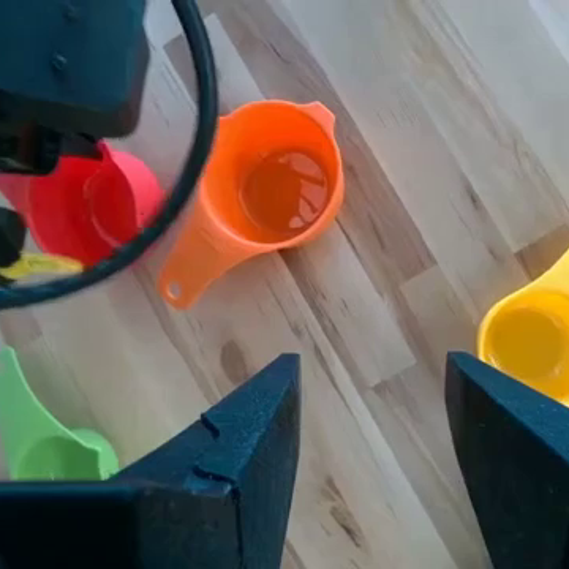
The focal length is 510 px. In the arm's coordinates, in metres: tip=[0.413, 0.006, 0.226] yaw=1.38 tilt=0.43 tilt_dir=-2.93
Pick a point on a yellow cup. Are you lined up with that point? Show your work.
Yellow cup: pixel (550, 331)
Where the gripper would land: (411, 327)
Offset right in the picture ≈ 0.087 m
Offset up in the picture ≈ -0.002 m
Picture right, in the arm's axes = (cos(yaw), sin(yaw)) = (cos(1.38), sin(1.38)) = (0.190, 0.982)
Picture up, in the arm's axes = (-sin(yaw), cos(yaw)) = (-0.982, 0.190)
Move = offset right × picture right + offset up × picture up = 0.087 × (0.190, 0.982) + (-0.002) × (-0.982, 0.190) = (0.018, 0.085) m
Target = tip + move = (0.413, 0.006) + (0.018, 0.085) = (0.431, 0.091) m
Distance to move = √(0.018² + 0.085²) = 0.087 m
Lined up (within 0.02 m)? 0.087 ≥ 0.02, so no
